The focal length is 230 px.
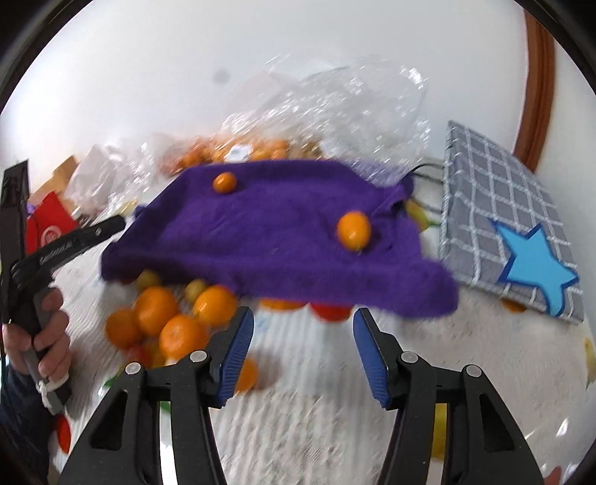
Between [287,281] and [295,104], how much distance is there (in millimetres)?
364

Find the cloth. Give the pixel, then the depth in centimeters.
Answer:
[268, 239], 24.7 centimeters

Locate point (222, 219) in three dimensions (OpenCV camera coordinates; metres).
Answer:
(-0.103, -0.045, 0.282)

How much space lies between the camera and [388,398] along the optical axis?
6.2 cm

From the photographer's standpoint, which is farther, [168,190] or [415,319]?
[168,190]

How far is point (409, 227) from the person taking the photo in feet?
0.662

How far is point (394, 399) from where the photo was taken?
6.1 centimetres

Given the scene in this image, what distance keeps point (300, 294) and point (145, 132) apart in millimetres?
658

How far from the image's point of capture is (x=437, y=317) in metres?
0.167

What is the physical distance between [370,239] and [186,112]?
0.531m

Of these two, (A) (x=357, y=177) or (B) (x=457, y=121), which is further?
(B) (x=457, y=121)

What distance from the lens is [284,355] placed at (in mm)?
161

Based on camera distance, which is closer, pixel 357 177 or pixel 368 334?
pixel 368 334

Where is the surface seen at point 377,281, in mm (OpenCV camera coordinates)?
(56, 21, 165)

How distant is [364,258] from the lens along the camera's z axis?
213mm

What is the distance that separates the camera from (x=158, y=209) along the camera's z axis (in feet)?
0.906

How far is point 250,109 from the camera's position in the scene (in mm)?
402

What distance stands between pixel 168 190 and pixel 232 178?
4.09 inches
